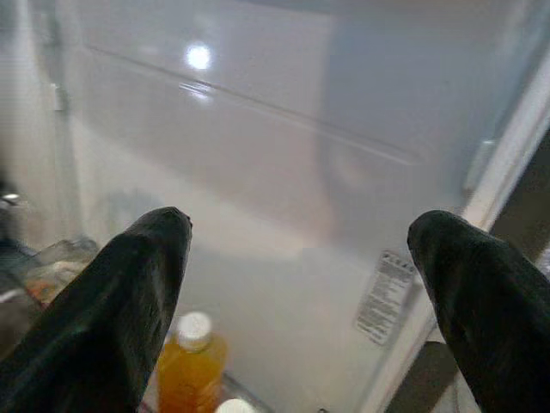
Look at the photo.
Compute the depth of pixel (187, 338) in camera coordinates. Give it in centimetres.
That's 29.2cm.
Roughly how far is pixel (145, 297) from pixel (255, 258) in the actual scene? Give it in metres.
My estimate is 0.281m.
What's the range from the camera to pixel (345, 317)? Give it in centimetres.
It's roughly 30.9cm from the lens.
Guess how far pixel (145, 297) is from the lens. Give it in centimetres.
That's 6.8cm.
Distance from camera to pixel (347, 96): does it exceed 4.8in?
yes
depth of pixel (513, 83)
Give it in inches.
Estimated at 7.4in.
